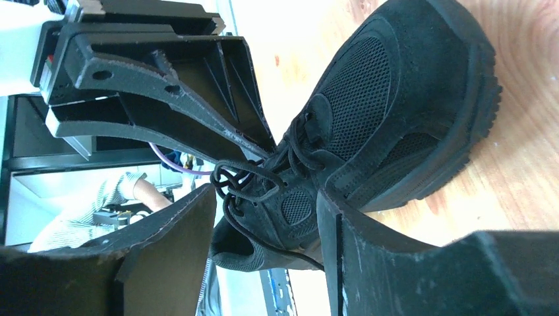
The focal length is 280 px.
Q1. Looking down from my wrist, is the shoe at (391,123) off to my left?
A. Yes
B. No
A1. B

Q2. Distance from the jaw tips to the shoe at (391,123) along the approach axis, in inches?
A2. 0.5 in

